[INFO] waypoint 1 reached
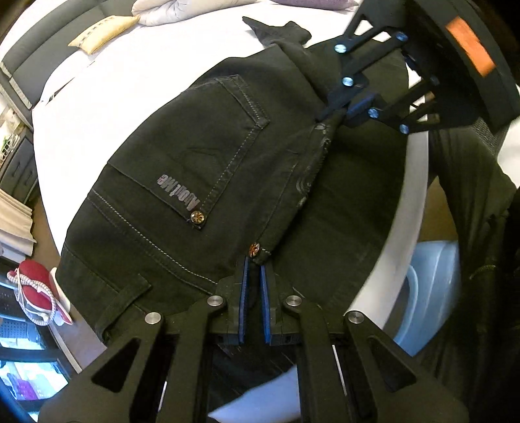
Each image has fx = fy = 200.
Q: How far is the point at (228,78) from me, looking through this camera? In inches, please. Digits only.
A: 6.7
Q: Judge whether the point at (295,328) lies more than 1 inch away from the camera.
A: Yes
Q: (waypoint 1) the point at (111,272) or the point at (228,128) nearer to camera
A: point at (111,272)
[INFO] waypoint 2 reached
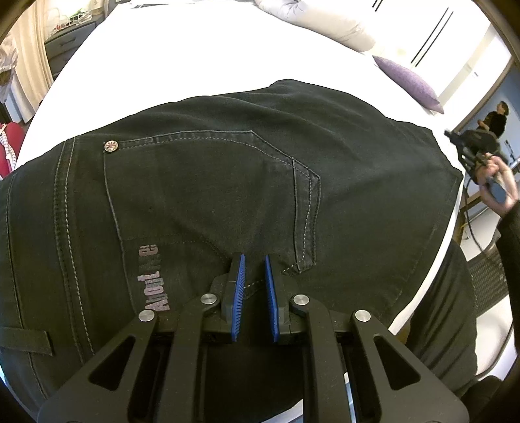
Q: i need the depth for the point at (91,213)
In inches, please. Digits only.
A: 3.8
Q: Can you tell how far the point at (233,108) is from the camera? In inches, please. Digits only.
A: 6.1
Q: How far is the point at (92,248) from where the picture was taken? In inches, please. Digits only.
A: 3.6
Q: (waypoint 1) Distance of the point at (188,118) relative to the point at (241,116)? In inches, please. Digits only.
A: 1.8
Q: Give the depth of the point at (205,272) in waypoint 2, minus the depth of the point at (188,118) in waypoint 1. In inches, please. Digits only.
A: -1.5
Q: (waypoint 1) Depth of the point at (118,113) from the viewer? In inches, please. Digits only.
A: 9.7
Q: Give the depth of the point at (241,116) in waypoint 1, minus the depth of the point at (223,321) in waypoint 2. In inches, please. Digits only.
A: 3.6
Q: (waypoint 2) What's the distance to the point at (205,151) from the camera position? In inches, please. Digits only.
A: 5.3
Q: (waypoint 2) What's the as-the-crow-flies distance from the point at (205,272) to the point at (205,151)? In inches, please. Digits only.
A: 3.2
